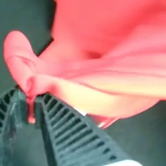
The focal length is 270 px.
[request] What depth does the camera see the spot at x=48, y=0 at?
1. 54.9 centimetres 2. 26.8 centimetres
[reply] 2
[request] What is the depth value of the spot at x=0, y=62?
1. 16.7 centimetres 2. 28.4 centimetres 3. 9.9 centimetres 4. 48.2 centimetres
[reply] 2
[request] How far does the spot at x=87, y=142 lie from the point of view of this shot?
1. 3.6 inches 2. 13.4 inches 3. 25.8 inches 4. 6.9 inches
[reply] 1
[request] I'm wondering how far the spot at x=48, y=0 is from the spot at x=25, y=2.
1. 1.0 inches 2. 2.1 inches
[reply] 1
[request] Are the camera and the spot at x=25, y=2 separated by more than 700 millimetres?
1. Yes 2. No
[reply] 2
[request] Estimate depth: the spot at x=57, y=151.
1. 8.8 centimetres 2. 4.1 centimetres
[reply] 1
